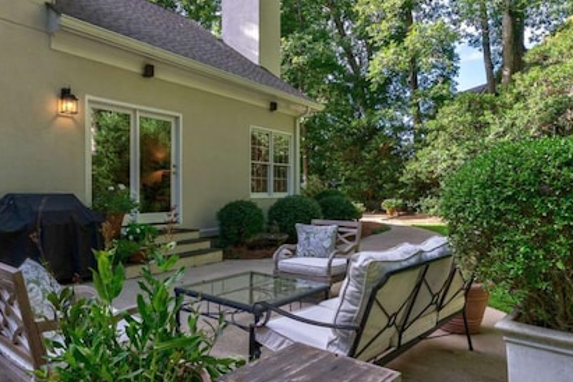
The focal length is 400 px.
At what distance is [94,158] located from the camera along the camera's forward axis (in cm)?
640

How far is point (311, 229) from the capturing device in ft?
19.2

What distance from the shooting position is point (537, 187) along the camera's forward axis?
2102 millimetres

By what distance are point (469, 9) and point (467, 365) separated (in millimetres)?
13068

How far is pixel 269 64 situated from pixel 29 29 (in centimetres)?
742

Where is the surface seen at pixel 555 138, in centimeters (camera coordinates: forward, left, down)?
(231, -151, -30)

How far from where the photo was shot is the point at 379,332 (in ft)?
8.17

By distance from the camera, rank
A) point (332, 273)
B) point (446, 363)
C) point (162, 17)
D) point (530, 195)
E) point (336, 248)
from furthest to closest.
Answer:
1. point (162, 17)
2. point (336, 248)
3. point (332, 273)
4. point (446, 363)
5. point (530, 195)

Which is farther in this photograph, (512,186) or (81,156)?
(81,156)

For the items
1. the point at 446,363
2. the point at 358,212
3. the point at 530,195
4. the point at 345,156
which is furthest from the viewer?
the point at 345,156

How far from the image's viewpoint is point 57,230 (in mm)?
5097

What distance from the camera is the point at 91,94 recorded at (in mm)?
6231

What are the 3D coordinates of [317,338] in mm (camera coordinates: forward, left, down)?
(2605, -194, 948)

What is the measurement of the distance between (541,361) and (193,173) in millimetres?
6716

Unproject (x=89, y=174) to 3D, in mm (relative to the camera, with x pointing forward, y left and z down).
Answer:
(6296, 3146, -260)

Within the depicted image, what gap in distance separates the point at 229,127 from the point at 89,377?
760cm

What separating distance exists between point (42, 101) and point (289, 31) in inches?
502

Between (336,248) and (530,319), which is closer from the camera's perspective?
(530,319)

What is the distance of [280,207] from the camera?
30.1ft

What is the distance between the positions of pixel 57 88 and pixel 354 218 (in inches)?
308

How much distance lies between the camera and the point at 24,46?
5.48 metres

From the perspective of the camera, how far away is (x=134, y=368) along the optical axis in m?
1.60

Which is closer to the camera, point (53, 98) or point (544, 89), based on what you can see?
point (53, 98)
